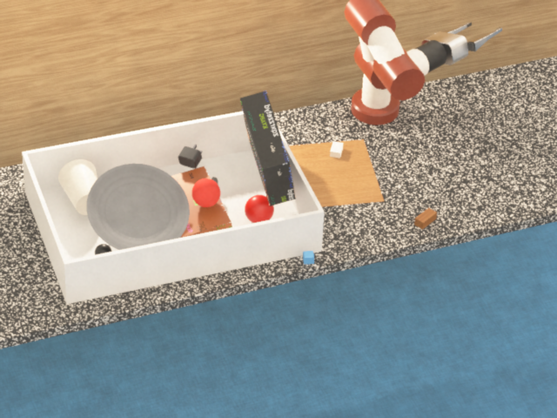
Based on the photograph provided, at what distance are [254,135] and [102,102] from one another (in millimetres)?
694

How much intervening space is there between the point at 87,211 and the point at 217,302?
40.21 inches

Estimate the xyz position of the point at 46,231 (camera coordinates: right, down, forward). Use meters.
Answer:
(-0.522, 0.050, 4.253)

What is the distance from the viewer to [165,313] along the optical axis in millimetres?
5158

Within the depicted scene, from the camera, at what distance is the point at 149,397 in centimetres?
491.9

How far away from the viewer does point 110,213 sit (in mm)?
4268

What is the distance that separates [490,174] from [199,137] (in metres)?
0.707

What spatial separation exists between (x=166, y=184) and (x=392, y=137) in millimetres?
650

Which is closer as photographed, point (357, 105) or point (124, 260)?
point (124, 260)

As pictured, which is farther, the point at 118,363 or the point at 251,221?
the point at 118,363

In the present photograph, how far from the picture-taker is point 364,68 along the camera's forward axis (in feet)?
15.147

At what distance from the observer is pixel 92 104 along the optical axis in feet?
15.819

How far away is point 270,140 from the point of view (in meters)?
4.256

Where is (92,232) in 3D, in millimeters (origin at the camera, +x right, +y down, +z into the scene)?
(-428, 55, 4352)

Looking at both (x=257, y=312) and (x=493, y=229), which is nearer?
(x=493, y=229)

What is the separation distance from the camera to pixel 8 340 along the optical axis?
4096 mm

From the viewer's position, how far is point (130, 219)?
4.270 meters

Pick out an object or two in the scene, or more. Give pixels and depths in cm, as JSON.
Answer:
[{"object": "plate", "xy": [137, 206], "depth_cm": 428.9}, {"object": "plug", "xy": [190, 157], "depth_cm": 439.5}]
